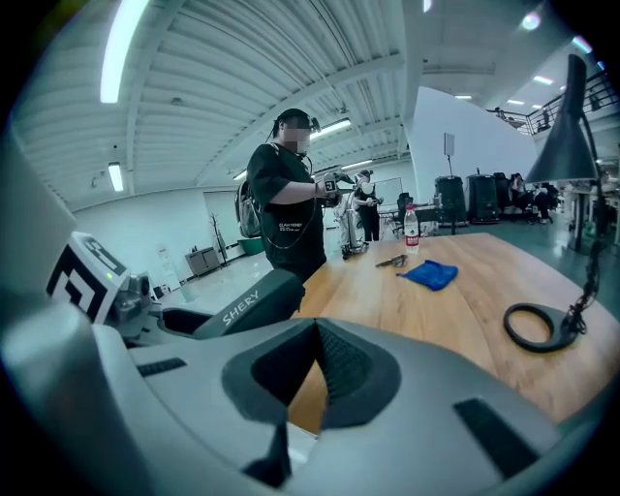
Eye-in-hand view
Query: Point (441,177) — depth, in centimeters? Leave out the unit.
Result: 216.5
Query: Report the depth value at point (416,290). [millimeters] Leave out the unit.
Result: 372
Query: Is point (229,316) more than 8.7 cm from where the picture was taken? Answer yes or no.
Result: yes
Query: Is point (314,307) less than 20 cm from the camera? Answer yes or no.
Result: no
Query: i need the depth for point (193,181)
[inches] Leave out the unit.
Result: 137.6
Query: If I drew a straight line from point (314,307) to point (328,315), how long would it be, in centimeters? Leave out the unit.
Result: 6.2
